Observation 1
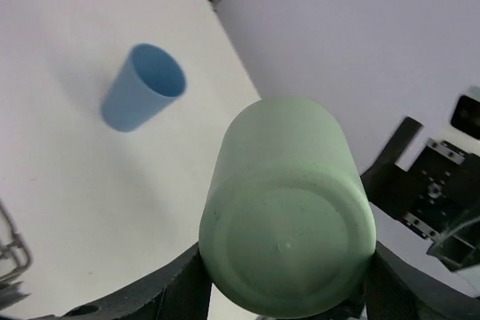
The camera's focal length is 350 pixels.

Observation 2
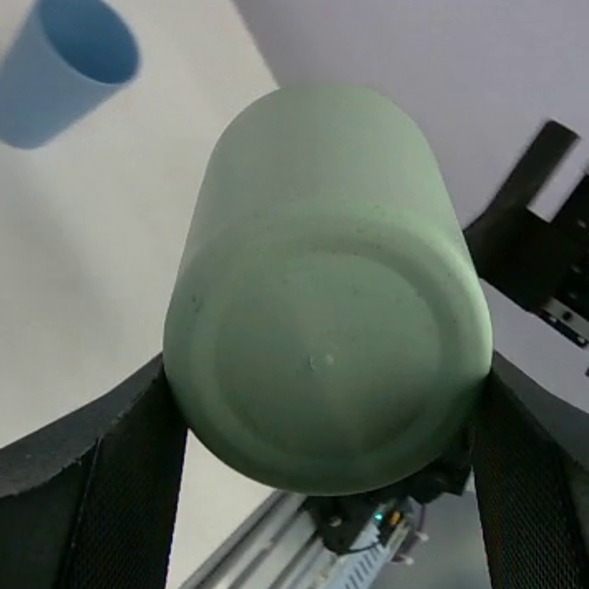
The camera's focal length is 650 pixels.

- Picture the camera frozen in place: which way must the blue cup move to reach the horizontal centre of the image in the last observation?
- Right
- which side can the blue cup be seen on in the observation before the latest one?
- Left
